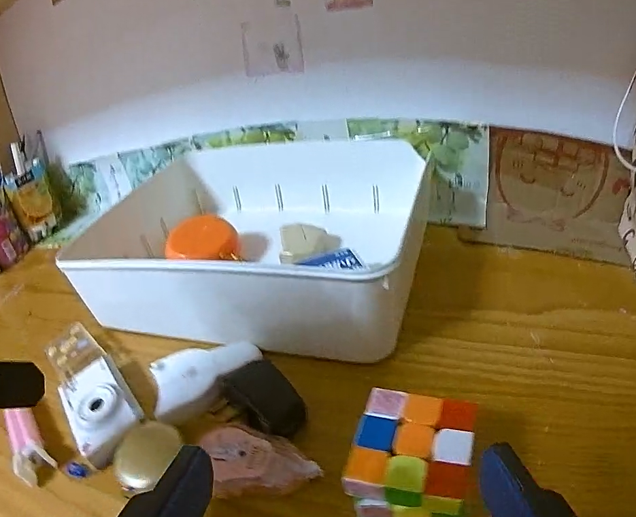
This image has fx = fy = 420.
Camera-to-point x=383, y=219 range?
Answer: 46.2 cm.
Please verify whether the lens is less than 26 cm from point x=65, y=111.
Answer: No.
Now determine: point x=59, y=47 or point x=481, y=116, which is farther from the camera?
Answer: Point x=59, y=47.
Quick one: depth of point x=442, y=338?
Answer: 30.0 cm.
